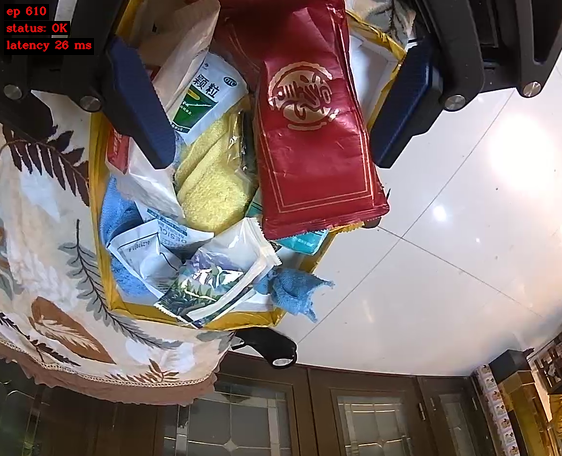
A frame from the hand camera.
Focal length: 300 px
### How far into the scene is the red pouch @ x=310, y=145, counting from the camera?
16.0 cm

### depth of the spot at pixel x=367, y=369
143.1 cm

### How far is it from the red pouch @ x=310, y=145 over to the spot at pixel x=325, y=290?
87.3 cm

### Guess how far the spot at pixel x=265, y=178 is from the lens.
17.4 cm

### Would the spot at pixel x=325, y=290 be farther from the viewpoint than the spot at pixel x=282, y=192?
yes

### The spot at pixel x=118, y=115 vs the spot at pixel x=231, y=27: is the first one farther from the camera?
no

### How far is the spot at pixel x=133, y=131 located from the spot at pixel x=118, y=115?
0.9 cm

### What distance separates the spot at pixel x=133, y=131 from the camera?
8.5 cm

